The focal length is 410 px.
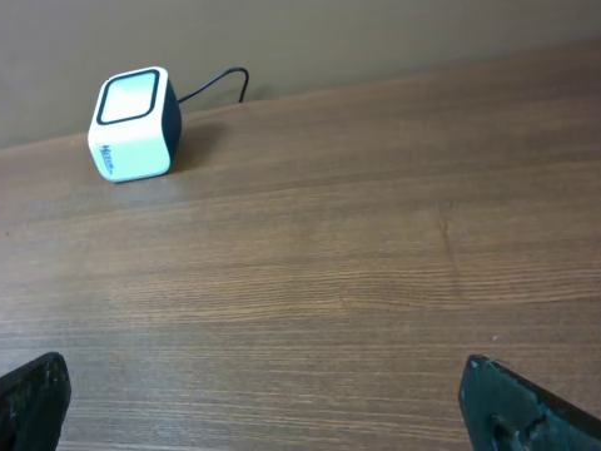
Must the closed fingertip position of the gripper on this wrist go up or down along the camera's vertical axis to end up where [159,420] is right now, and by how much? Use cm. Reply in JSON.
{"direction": "down", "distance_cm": 7.9}

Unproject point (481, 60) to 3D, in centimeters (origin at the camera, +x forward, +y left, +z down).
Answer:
(55.2, -23.7, -21.7)

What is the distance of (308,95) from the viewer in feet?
1.822

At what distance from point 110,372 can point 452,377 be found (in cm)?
21.2

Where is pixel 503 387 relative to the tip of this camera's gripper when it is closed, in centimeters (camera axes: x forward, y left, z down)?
(-1.3, -4.8, -0.3)

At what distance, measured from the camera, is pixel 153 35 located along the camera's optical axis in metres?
0.536

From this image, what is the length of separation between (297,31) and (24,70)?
40.8cm

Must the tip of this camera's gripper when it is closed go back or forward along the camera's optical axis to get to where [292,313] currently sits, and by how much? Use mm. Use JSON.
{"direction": "forward", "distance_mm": 181}

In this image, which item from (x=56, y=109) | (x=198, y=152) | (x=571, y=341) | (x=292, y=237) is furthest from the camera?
(x=56, y=109)

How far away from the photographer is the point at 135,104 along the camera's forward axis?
1.460ft

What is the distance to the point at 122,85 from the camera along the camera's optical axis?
467 millimetres

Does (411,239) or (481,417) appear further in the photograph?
(411,239)

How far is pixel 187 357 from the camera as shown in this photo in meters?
0.261

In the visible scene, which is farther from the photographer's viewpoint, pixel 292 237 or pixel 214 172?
pixel 214 172

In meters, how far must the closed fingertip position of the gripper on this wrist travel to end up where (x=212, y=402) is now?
0.162

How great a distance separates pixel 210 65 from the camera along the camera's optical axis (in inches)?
22.15

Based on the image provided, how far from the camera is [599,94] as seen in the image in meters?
0.425

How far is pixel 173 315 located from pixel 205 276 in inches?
1.60

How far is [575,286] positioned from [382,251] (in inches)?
4.62

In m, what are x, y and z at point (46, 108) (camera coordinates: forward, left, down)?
(0.603, 0.399, -0.185)

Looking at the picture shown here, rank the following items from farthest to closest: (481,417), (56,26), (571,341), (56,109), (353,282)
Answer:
(56,109)
(56,26)
(353,282)
(571,341)
(481,417)

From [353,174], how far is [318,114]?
0.148m

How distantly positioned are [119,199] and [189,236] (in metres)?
0.128

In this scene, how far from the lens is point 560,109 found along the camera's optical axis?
415 millimetres

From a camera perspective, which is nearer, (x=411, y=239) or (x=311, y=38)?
(x=411, y=239)

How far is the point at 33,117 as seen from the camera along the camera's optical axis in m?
0.612

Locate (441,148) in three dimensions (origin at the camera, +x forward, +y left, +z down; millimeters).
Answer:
(399, -133, -74)
